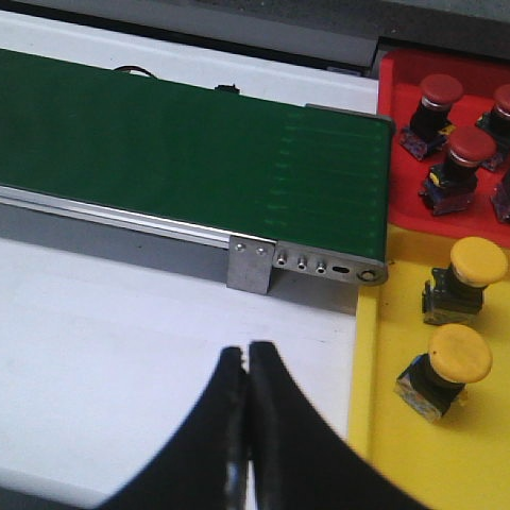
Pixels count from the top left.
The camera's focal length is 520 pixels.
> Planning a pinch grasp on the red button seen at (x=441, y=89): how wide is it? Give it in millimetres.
That'd be about 35 mm.
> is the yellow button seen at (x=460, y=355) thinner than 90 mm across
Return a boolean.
True
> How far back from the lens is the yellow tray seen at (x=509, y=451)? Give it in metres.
It's about 0.361 m away.
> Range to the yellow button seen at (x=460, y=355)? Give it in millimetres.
319 mm, roughly.
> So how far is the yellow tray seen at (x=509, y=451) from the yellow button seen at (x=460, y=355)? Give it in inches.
Approximately 3.9 in.
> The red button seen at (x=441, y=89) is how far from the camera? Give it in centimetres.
46.8 cm or so.
